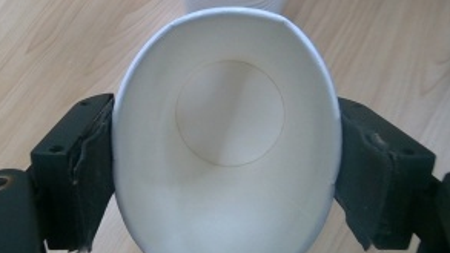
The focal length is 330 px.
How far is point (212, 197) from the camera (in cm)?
11.5
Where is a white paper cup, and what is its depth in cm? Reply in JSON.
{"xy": [226, 124], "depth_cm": 12.7}
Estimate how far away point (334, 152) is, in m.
0.09
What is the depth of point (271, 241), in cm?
9.8
